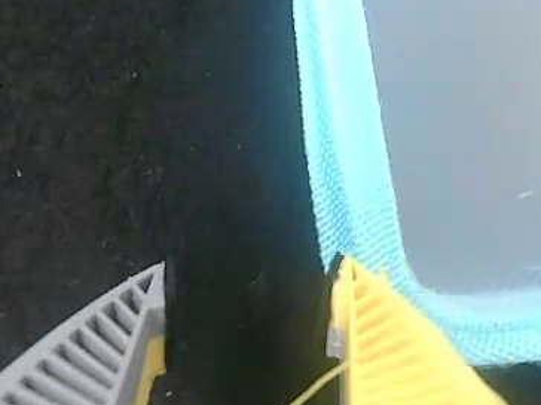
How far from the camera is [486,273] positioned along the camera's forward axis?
0.151 meters

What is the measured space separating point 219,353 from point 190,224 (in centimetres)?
3.0

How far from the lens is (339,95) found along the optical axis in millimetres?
140

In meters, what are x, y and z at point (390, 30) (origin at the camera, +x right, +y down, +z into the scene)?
(0.028, -0.040, 0.159)

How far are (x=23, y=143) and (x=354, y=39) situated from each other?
0.255ft

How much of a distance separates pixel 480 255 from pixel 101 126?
0.091 m

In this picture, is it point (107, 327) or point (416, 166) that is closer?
point (107, 327)

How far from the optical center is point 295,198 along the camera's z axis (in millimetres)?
158

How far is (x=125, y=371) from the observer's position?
0.100m

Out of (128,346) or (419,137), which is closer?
(128,346)

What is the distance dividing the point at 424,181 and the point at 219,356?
61 millimetres

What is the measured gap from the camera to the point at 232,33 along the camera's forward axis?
163mm

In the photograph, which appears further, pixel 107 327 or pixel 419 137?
pixel 419 137

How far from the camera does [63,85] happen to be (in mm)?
156

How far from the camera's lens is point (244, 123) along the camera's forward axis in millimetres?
159

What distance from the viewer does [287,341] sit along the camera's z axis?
0.152 metres

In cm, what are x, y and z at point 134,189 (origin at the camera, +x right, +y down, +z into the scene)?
(-3.1, -0.3, 15.4)

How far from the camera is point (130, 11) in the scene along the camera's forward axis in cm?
16.1

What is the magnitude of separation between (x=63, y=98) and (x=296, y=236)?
6.3 centimetres

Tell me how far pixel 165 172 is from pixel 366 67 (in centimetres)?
5.1

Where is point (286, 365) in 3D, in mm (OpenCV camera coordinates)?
(3, 36, 152)
